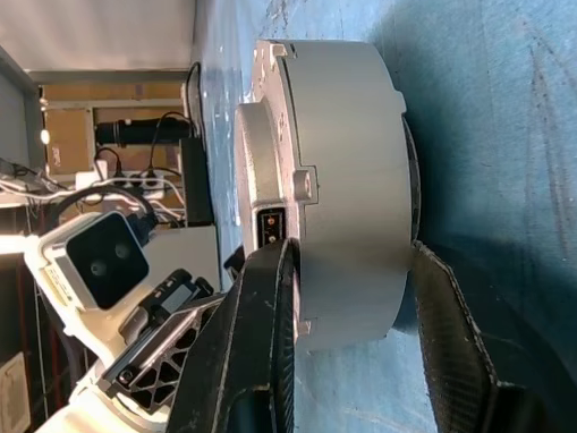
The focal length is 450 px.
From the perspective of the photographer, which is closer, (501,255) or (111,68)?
(501,255)

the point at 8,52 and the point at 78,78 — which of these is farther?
the point at 78,78

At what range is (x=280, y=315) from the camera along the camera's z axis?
0.236 feet

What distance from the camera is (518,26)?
82mm

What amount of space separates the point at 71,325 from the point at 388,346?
0.514 ft

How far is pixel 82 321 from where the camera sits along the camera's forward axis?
0.702ft

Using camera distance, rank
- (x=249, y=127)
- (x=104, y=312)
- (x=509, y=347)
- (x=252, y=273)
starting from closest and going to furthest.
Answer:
(x=509, y=347), (x=252, y=273), (x=249, y=127), (x=104, y=312)

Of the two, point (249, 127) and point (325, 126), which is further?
point (249, 127)

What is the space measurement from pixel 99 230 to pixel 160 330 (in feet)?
0.202

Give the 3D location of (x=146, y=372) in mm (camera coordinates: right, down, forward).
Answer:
(-66, 73, 211)

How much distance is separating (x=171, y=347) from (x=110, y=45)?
3.145 ft

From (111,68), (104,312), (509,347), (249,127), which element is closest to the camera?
(509,347)

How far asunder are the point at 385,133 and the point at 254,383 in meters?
0.059

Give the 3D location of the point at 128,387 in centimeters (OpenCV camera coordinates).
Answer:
(-7.5, 8.1, 21.3)

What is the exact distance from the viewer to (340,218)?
9.3 cm

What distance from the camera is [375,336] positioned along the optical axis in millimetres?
114

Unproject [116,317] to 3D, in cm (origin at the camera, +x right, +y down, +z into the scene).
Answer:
(-8.5, 5.0, 22.3)

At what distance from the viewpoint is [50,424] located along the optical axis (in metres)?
0.255

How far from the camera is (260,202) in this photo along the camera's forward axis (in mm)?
108

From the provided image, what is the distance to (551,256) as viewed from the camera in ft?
0.258

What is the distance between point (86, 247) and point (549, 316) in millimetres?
199

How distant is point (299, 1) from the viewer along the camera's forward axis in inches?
8.15

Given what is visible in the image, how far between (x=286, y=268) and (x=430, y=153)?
5.2 centimetres
